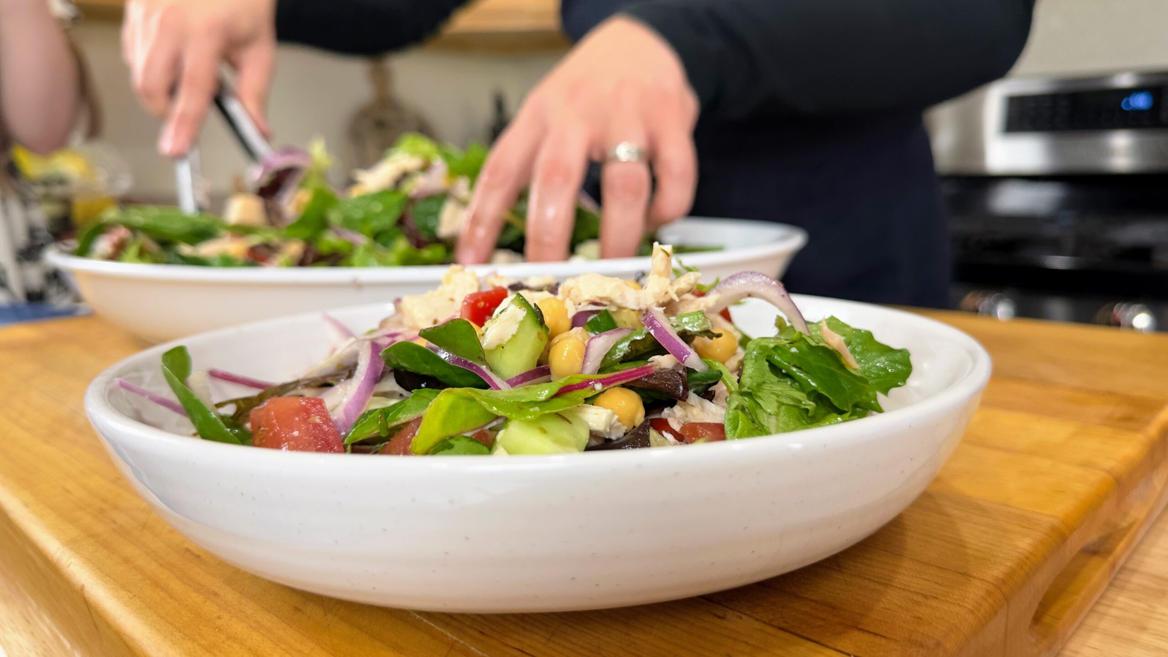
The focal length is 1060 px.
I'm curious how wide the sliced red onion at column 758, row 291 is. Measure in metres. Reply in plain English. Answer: Best guess: 0.008 m.
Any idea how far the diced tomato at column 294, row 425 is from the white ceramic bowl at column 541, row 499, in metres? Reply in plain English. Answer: Close to 0.095 m.
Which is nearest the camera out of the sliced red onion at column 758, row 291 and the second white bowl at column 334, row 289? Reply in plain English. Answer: Looks like the sliced red onion.
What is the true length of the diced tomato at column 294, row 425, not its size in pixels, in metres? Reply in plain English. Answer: It's about 0.024 m long.
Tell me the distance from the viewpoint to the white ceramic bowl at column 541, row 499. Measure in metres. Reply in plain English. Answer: It's 0.213 m away.
